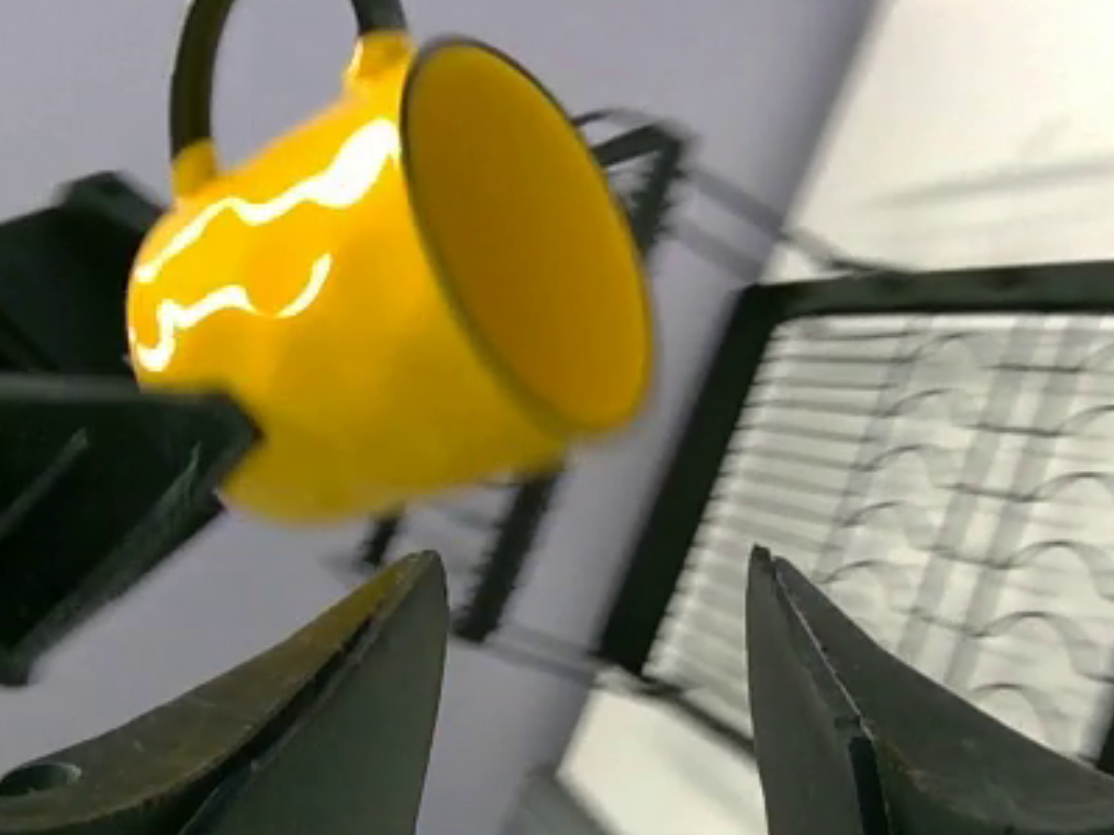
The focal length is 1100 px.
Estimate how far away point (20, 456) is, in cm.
22.8
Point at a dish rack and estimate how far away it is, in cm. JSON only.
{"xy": [1028, 464], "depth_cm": 56.3}
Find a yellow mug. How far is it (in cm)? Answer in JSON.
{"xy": [414, 283], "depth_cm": 19.1}
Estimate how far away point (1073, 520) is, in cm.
53.1
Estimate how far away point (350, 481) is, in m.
0.221
